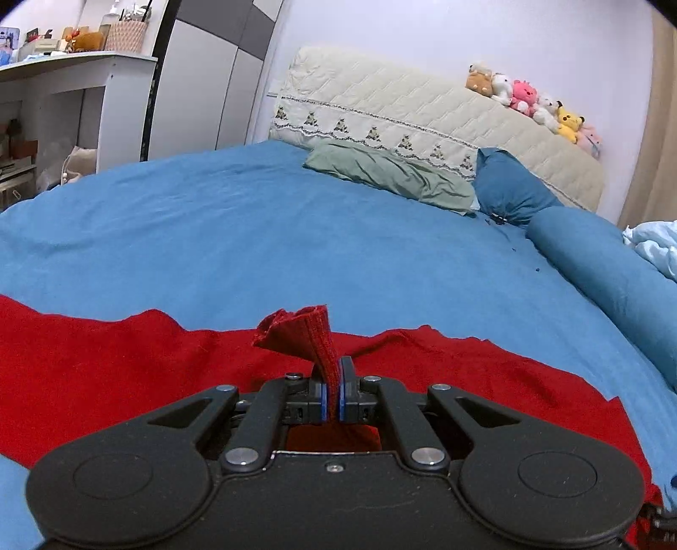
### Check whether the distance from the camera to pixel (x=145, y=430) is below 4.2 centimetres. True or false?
False.

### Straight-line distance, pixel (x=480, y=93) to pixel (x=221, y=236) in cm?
146.5

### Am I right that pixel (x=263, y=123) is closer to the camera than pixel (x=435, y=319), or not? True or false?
False.

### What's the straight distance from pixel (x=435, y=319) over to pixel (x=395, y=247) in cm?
20.1

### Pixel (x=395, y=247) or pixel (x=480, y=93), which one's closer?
pixel (x=395, y=247)

